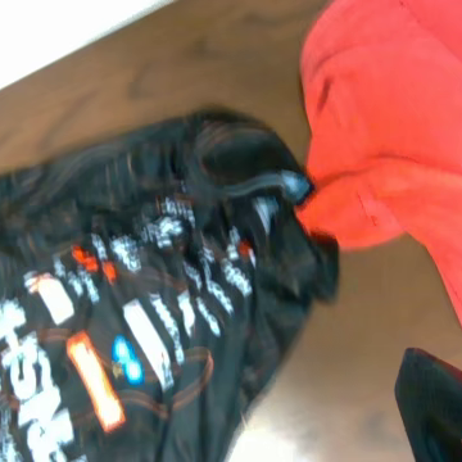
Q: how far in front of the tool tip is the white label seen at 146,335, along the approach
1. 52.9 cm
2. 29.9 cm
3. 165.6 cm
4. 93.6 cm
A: 2
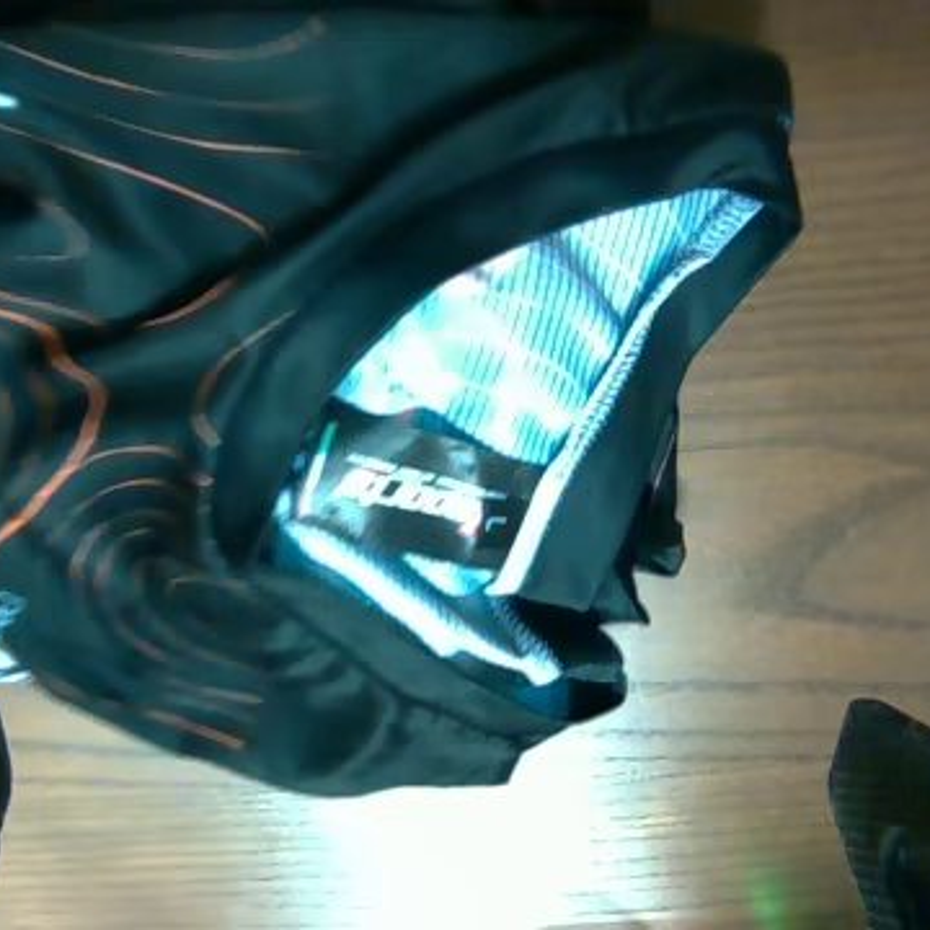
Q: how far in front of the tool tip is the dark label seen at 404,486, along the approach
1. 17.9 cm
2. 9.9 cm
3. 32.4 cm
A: 2
